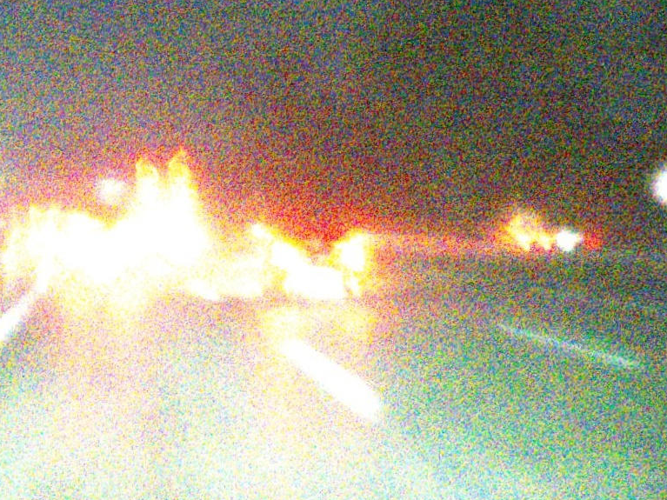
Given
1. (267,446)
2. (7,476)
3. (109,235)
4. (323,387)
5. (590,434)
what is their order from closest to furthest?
(7,476)
(267,446)
(590,434)
(323,387)
(109,235)

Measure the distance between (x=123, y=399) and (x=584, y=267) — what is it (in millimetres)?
26047

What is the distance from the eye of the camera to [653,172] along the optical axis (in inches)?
1443

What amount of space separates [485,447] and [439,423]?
40.9 inches

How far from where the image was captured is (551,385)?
13883 millimetres

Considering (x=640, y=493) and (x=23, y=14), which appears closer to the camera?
(x=640, y=493)

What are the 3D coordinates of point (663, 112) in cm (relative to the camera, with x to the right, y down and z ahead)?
(831, -333, 3662)

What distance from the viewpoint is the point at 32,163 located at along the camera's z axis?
3626 cm

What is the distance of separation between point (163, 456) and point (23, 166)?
27.8 m

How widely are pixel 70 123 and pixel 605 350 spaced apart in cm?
2140

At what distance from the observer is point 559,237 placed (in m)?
41.9

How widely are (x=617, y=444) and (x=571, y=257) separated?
3237cm

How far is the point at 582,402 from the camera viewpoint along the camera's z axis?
12.9 meters

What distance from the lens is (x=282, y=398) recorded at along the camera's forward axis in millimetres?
12077

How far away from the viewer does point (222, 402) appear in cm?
1254

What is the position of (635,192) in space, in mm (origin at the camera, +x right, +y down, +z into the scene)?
(7625, -1413, 36783)

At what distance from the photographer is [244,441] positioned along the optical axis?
33.1 feet

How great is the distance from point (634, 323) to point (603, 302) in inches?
34.9

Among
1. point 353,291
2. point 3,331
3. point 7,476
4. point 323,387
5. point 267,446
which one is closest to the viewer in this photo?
point 7,476

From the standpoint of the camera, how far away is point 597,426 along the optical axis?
37.4 feet

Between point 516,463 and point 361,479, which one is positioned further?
point 516,463

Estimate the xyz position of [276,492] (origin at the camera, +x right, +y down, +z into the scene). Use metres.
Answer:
(-0.34, 1.35, 8.22)

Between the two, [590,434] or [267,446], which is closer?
[267,446]
